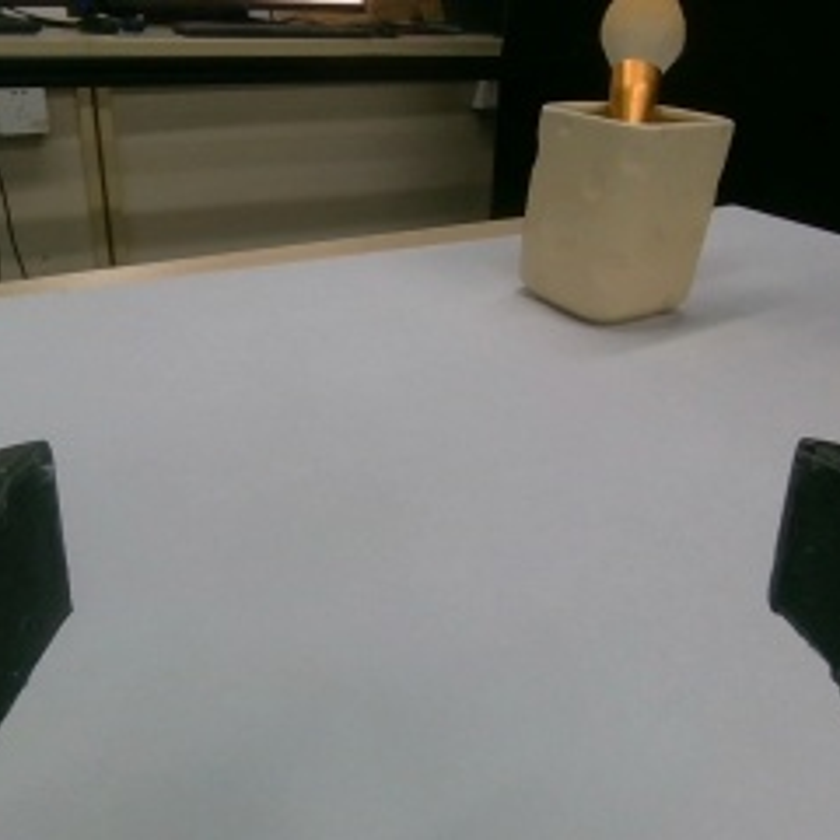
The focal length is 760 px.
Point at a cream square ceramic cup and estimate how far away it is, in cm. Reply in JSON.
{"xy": [624, 176], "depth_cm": 38.5}
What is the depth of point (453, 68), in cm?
142.8
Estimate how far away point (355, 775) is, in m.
0.18
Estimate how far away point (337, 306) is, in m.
0.45
